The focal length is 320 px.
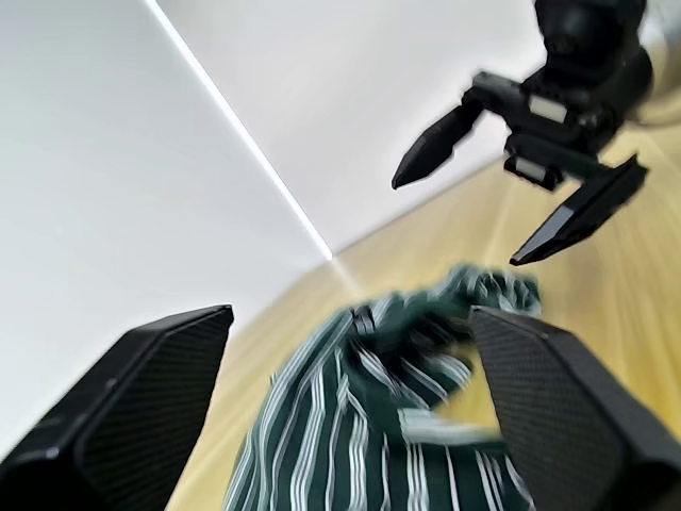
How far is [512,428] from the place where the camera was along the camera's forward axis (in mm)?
74

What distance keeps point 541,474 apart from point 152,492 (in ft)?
0.245

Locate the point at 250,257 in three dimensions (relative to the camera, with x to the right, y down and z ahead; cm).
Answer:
(-26.3, -5.6, 89.0)

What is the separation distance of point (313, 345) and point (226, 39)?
100.6 cm

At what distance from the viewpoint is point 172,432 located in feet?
0.226

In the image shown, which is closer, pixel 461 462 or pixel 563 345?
pixel 563 345

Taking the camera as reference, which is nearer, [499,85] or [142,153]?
[499,85]

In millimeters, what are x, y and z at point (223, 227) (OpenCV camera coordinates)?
(-325, -134, 861)

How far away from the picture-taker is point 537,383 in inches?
2.53

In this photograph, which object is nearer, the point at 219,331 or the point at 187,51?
the point at 219,331

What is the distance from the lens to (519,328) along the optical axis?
0.074 m

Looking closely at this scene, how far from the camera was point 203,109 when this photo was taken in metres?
0.910

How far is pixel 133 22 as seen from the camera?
840 millimetres

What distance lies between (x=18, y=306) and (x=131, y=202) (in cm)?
29.2

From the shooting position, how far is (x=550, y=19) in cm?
15.5

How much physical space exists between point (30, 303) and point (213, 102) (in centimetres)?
68.8

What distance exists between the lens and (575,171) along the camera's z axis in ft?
0.610
